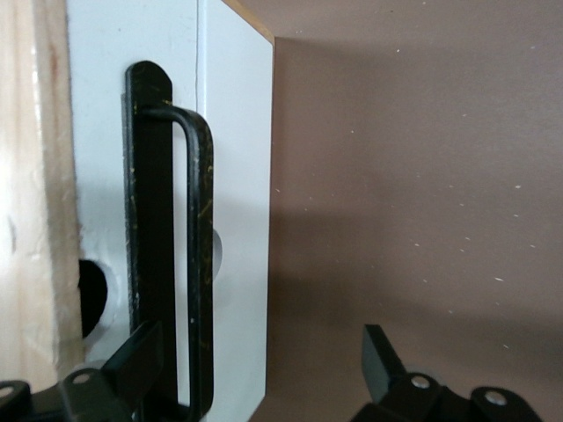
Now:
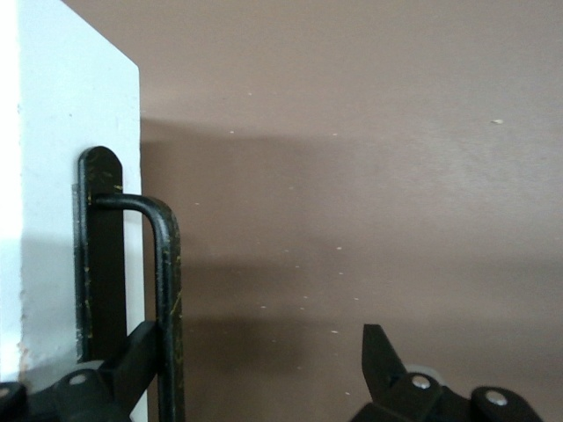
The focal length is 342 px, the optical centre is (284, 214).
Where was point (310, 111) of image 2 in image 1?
[501, 19]
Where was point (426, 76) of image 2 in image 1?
out of view
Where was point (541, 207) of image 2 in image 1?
out of view
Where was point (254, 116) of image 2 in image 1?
[427, 30]
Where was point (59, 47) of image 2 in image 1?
out of view
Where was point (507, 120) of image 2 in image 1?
out of view
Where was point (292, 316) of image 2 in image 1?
[449, 258]
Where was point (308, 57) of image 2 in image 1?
out of view
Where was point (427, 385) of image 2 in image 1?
on the gripper
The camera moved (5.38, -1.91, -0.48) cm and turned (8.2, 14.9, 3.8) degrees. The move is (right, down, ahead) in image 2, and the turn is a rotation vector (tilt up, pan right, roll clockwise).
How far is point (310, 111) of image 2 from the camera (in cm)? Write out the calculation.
Match in image 1: (501, 19)
Lens distortion: small
Corrected for the turn = (501, 19) rotated by (-8.2, -14.9, -3.8) degrees = (373, 87)
Parallax in x = 373 - 310 = 63 px
Pixels from centre = 373 - 284 = 89 px
Depth = (focal length * move right - pixels from centre * move ahead) / parallax = (342 * 5.38 - 89 * (-0.48)) / 63 = (1839.96 - (-42.72)) / 63 = 1882.68 / 63 = 29.9 cm
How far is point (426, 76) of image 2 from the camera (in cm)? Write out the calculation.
Match in image 1: out of view, so can't triangulate
Estimated depth: about 27.9 cm
